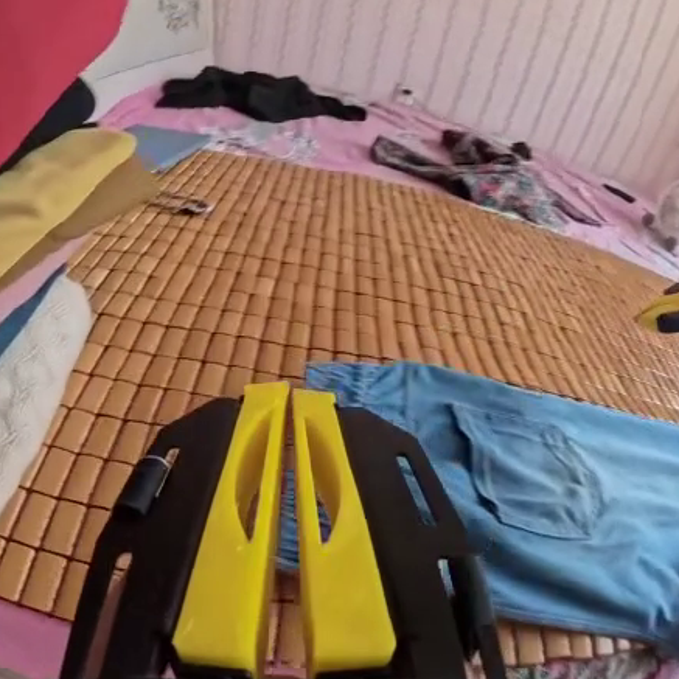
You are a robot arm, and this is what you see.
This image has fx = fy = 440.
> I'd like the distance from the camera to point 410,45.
1.533 m.
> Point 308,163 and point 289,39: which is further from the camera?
Point 289,39 is the more distant one.
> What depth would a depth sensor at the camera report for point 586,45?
Looks like 1.458 m.
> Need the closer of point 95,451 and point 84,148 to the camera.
point 84,148
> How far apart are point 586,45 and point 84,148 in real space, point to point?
Close to 2.055 m.
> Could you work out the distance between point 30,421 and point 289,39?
1.774 m
